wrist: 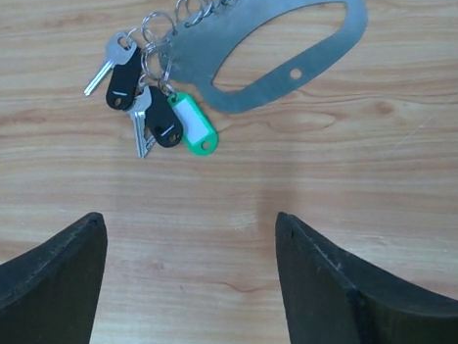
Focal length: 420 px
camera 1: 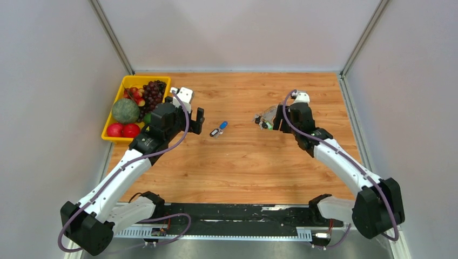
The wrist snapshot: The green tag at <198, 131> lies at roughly 288 mm from the camera.
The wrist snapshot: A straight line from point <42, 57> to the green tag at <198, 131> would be 139 mm long.
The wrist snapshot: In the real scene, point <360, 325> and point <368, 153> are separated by 220 mm, point to point.
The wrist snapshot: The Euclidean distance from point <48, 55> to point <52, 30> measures 20 mm.
